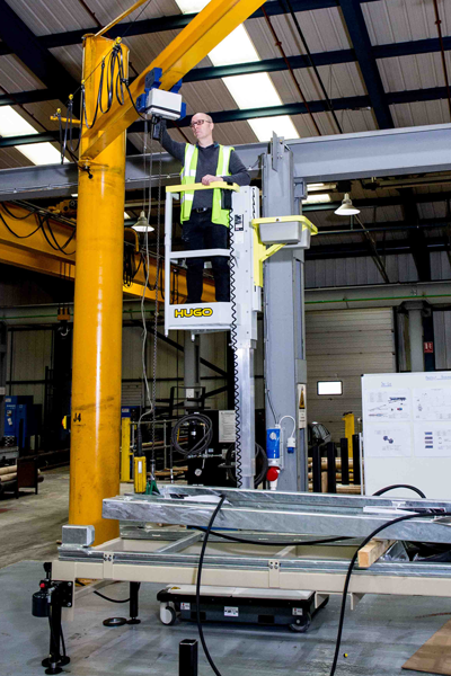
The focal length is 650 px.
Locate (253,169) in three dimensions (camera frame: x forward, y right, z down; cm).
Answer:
(660, 28, -172)

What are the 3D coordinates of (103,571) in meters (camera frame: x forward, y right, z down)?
(3.40, -0.64, 1.23)

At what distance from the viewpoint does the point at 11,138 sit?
10.6 metres

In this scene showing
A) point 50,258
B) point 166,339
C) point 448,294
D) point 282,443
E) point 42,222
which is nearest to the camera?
point 282,443

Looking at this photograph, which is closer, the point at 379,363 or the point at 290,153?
the point at 290,153

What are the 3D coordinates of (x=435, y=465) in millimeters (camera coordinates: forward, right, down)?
(6355, 2063, 1256)

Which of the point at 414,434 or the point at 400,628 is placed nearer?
the point at 400,628

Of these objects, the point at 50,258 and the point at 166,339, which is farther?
the point at 166,339

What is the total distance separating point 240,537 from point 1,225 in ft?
20.9

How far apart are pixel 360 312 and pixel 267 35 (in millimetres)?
10249

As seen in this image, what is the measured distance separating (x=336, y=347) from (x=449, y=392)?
11.4 m

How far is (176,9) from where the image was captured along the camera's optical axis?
7996 millimetres

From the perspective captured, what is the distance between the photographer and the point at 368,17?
802 centimetres

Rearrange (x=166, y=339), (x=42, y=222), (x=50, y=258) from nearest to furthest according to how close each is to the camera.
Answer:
(x=42, y=222), (x=50, y=258), (x=166, y=339)

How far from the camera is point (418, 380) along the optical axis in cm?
653

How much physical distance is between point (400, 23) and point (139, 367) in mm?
14828

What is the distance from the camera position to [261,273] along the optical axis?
4723 millimetres

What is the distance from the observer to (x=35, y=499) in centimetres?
1152

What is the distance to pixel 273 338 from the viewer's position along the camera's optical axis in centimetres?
629

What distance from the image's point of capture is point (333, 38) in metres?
8.45

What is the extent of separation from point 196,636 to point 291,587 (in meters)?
1.86

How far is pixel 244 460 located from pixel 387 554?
1204mm

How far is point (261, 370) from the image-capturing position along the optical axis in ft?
65.5
